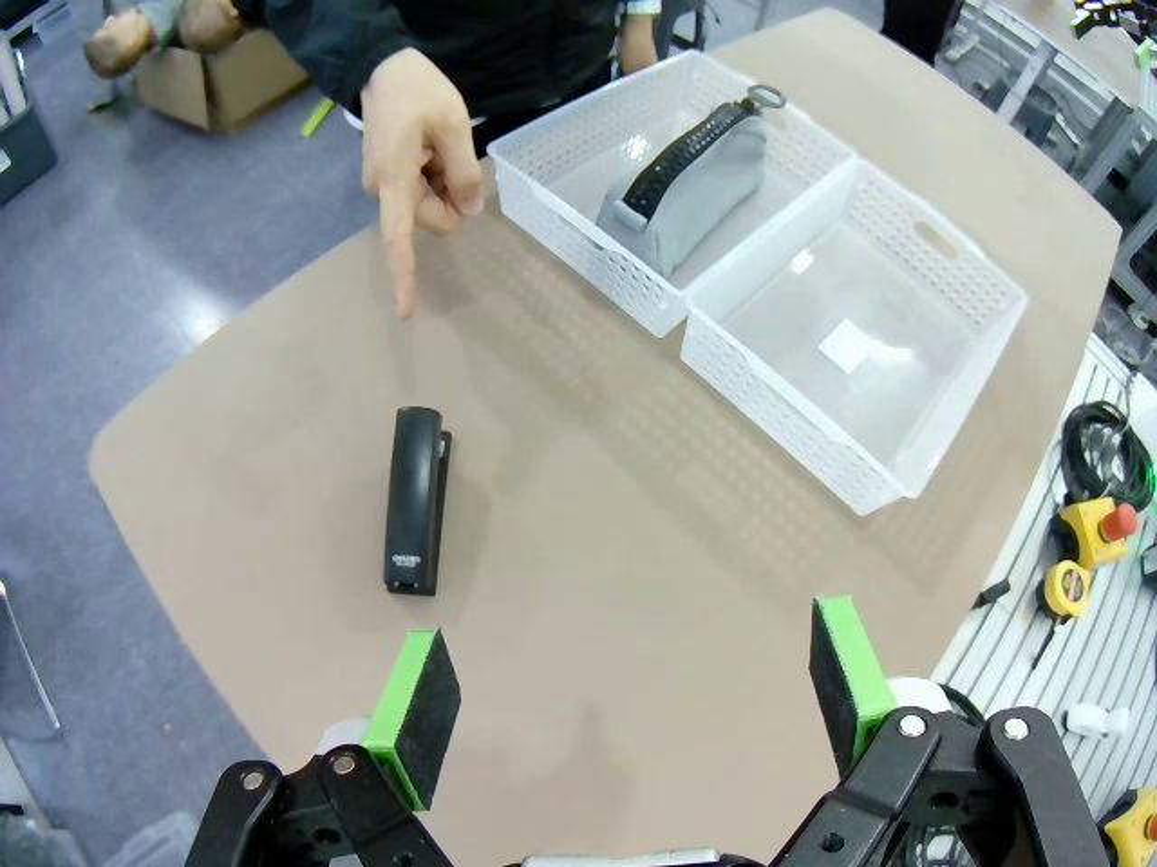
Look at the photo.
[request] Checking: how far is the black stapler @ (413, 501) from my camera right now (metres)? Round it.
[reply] It's about 0.40 metres away.
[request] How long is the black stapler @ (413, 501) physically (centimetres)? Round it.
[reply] around 12 centimetres
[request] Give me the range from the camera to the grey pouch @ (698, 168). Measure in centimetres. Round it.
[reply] Depth: 52 centimetres.
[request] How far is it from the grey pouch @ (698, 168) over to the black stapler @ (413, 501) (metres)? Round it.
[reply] It's about 0.36 metres.
